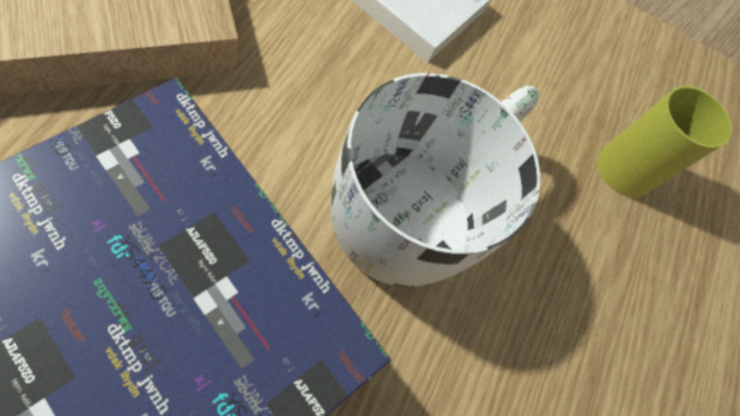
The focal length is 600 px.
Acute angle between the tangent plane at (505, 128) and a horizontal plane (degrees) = 90
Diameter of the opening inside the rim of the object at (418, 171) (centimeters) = 7.6
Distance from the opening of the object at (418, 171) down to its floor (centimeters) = 6.2
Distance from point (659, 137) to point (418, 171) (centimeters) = 11.5
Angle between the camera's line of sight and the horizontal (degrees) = 63
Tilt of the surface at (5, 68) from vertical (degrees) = 0
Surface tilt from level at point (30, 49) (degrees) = 0
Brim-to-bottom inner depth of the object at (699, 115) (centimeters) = 5.5
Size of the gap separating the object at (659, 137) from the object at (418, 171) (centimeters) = 5.6
